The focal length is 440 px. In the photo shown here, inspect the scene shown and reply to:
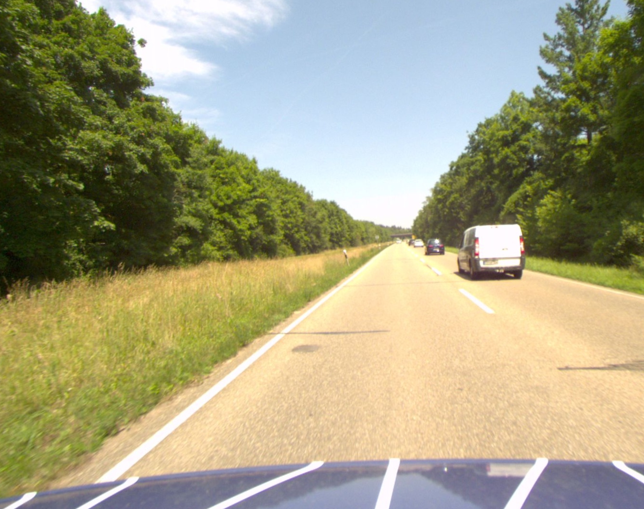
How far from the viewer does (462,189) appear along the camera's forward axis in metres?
63.5

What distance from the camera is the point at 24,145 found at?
15759mm

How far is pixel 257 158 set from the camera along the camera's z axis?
59592mm

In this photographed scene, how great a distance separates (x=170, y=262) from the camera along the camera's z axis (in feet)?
105

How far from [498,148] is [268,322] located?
43.2 metres

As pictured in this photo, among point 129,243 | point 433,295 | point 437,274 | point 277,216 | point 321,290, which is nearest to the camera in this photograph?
point 433,295

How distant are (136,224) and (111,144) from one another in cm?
791

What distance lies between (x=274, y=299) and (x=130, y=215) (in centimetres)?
2081

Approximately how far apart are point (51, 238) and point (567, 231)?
24.8m

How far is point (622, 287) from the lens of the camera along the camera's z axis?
1026 cm

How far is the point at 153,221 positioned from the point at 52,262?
11.0m

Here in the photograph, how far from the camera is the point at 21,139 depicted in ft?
54.1

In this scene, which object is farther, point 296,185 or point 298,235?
point 296,185

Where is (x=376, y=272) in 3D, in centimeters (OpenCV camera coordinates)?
(289, 91, 2200)

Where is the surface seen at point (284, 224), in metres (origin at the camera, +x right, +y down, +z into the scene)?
(-5.15, -4.58, 68.54)

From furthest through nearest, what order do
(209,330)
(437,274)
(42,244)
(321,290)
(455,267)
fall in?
1. (455,267)
2. (437,274)
3. (42,244)
4. (321,290)
5. (209,330)

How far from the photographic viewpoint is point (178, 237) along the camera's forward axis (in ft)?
116

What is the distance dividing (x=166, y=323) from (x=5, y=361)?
2.81 meters

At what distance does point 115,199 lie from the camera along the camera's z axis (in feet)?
82.7

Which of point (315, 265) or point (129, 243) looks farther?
point (129, 243)

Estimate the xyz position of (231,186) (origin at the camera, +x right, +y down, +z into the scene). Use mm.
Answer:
(-8559, -6799, 45649)

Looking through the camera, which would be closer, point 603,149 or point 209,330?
point 209,330

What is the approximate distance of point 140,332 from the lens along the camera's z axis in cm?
756
